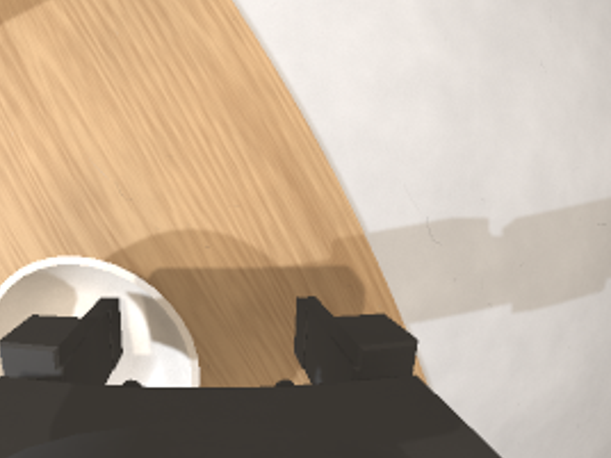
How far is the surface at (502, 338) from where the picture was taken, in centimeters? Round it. 20
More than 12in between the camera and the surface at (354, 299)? no
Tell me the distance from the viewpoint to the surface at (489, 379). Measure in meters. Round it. 0.20
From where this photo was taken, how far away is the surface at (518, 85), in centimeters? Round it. 18
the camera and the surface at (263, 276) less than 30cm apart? yes
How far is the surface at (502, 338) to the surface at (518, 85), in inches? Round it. 5
